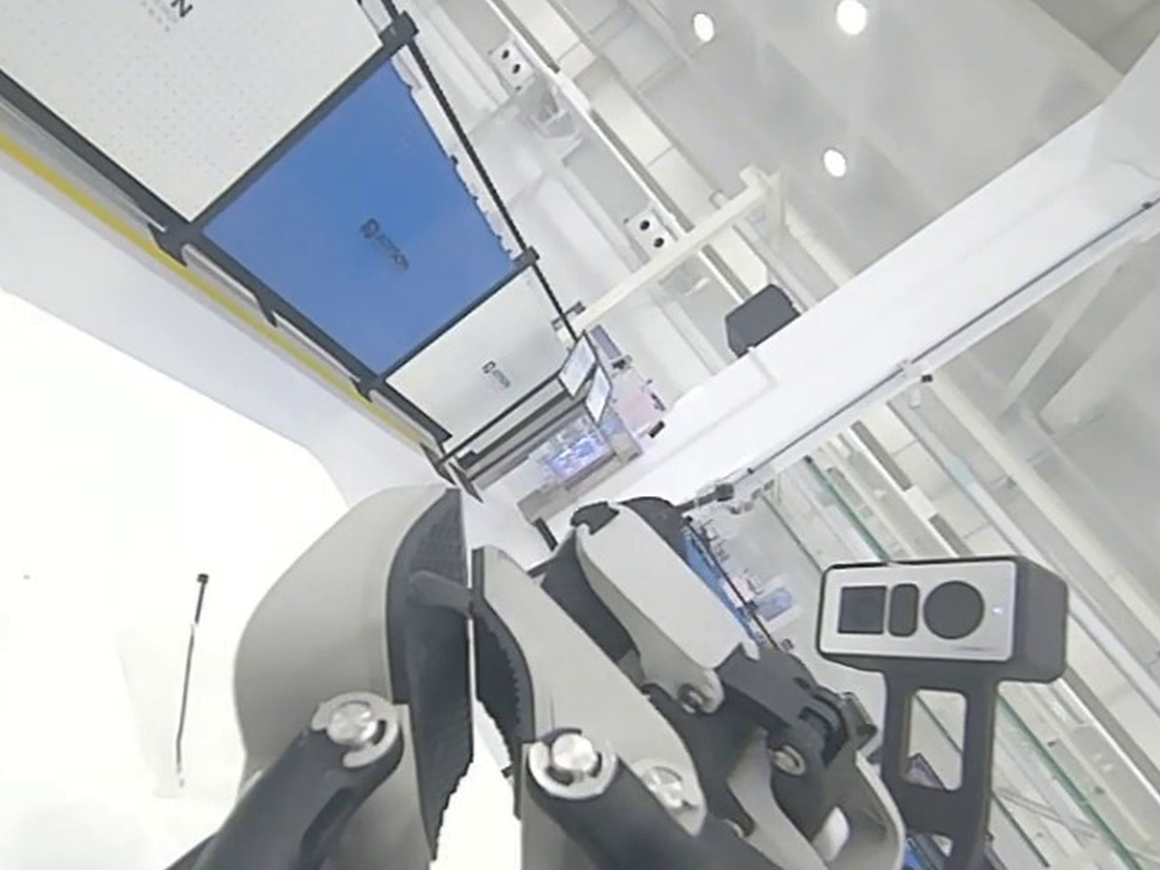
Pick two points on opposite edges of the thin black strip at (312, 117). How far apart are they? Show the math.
Actual size ≈ 82.0 cm
Opposite edges: (207, 225), (409, 21)
Size in the image = √((409 - 207)² + (225 - 21)²) = 287 px
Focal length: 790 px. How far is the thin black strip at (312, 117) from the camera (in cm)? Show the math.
Depth = focal length · actual size / size in the image = 790 · 82.0 / 287 = 225.7 cm
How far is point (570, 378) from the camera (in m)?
4.000
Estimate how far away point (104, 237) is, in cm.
210.7
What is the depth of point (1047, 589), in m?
0.230
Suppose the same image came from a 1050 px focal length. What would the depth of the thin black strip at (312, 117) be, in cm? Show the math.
Depth = focal length · actual size / size in the image = 1050 · 82.0 / 287 = 300.0 cm
